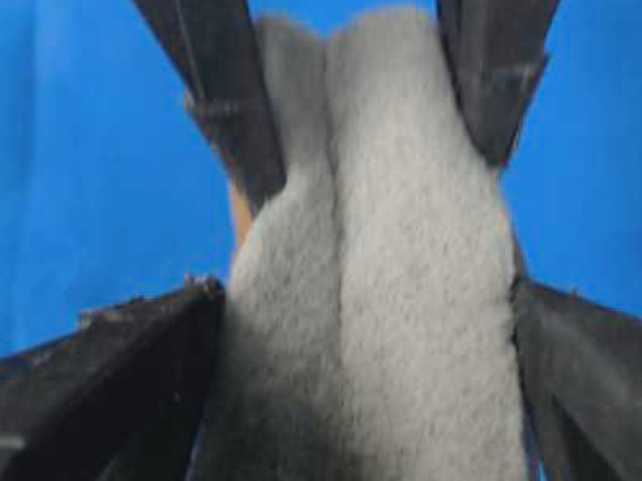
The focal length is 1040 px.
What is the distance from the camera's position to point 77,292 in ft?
1.182

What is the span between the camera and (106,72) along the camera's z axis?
410 millimetres

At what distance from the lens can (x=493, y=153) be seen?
0.173 metres

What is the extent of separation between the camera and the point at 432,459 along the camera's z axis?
156 mm

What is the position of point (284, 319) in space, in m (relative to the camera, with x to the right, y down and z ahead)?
(-0.006, 0.012, 0.164)

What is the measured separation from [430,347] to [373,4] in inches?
11.06

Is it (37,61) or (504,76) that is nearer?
(504,76)

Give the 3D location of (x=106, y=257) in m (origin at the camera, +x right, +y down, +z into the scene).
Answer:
(-0.074, 0.006, 0.367)

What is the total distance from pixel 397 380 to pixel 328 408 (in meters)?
0.011

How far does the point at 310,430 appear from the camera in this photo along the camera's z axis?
16.0 cm

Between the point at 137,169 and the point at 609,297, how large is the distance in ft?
0.572

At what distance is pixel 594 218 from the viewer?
0.361 metres

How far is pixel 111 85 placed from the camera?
1.335 feet

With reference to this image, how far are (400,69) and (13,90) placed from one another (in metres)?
0.272

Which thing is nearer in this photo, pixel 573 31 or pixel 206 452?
pixel 206 452

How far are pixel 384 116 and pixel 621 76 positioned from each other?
0.251 m

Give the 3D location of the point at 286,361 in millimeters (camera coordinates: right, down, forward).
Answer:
(-5, 19, 162)

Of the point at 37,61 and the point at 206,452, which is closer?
the point at 206,452

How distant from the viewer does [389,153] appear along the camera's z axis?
0.175m

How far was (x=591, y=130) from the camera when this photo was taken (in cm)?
38.0
